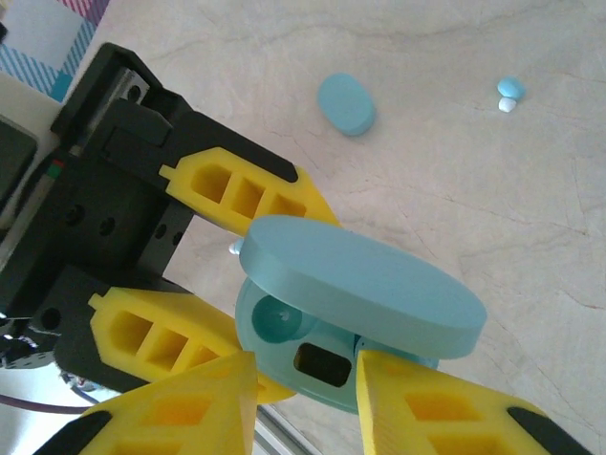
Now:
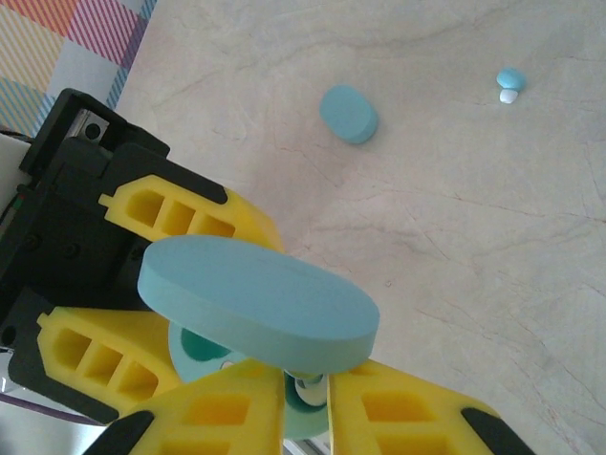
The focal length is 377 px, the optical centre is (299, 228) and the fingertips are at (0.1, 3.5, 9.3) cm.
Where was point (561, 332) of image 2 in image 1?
[536, 332]
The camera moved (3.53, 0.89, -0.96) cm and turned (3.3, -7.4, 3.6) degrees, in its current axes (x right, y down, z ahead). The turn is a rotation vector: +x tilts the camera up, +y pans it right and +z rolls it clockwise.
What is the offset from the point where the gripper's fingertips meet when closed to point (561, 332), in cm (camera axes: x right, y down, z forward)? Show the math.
In image 1: (536, 332)
Lens distortion: small
Without the rotation = (536, 332) rotated by (-3.3, 7.4, -3.6) degrees = (623, 349)
Shift in x = 623 - 561 = 62 px
Pixels from centre = 623 - 299 = 324 px
Depth = (focal length * move right - pixels from centre * move ahead) / shift = (377 * 3.53 - 324 * (-0.96)) / 62 = (1330.81 - (-311.04)) / 62 = 1641.85 / 62 = 26.5 cm
Right of the camera ~ 18.7 cm
Down from the camera ~ 7.4 cm
From the fingertips = (right, down, depth) - fingertips = (18.7, 7.4, 26.5) - (0.1, 3.5, 9.3) = (18.6, 3.9, 17.2) cm
Between the fingers? no
